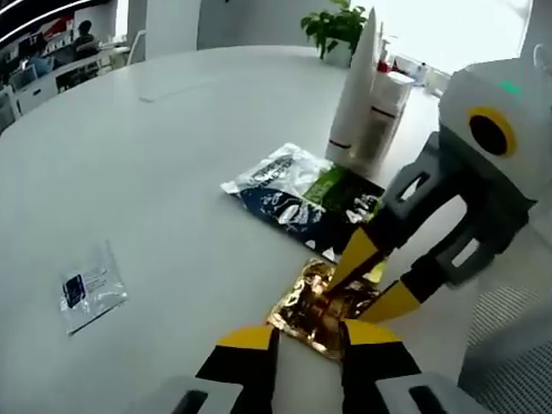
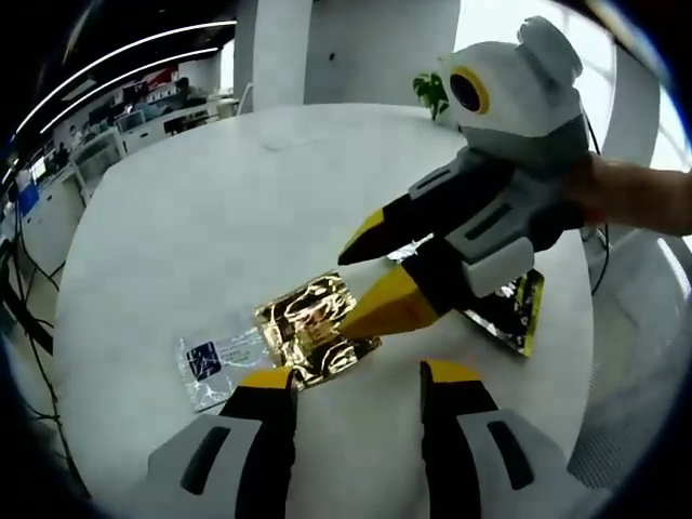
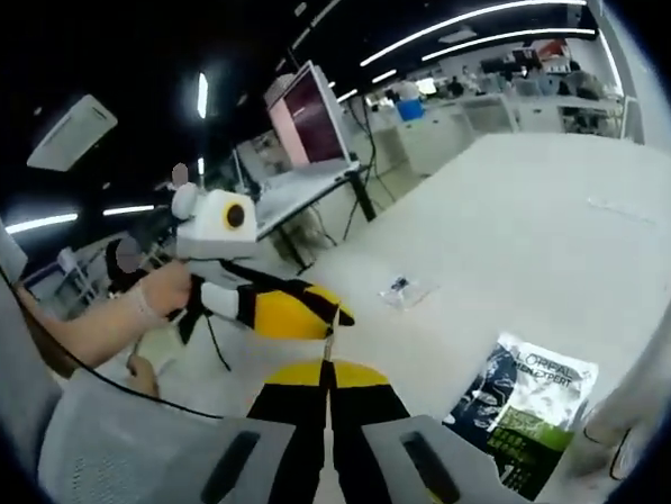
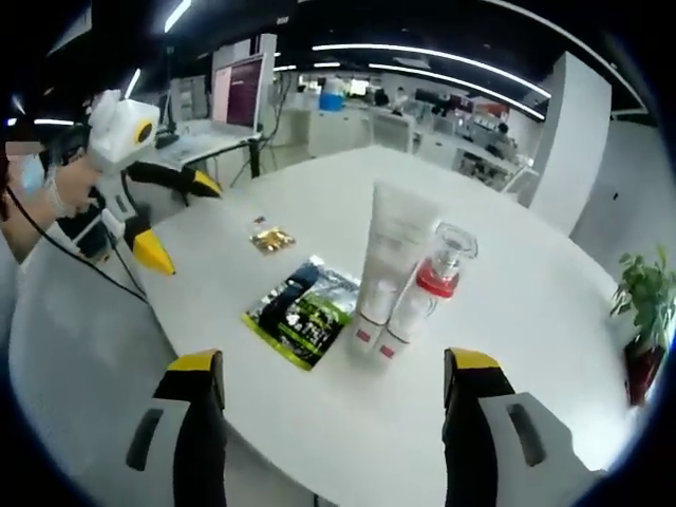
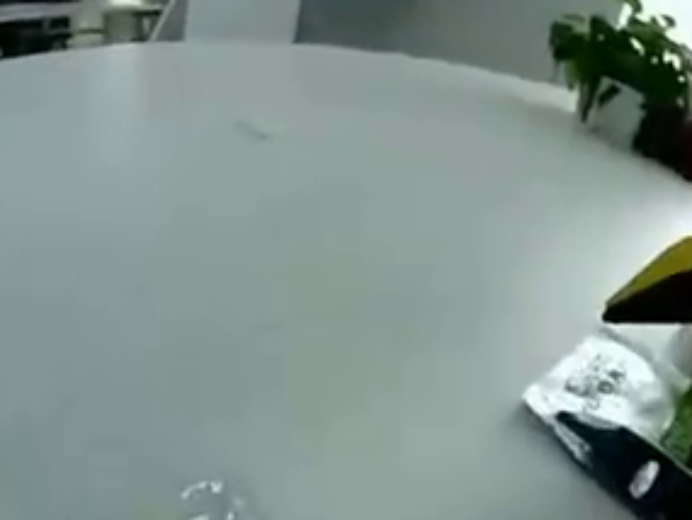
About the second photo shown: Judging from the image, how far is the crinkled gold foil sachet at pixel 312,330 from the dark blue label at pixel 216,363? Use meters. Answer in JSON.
{"estimate_m": 0.068}
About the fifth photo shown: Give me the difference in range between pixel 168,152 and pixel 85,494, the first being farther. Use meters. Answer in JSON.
{"estimate_m": 0.246}
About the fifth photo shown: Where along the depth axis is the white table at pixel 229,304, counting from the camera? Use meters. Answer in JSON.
{"estimate_m": 0.225}
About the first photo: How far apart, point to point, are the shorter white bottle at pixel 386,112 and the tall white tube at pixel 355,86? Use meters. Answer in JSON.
{"estimate_m": 0.041}
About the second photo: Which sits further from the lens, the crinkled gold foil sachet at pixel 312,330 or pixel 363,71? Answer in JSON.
{"estimate": "pixel 363,71"}
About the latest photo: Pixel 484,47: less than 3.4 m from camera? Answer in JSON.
{"estimate": true}
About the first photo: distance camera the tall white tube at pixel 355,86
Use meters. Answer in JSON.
{"estimate_m": 0.198}
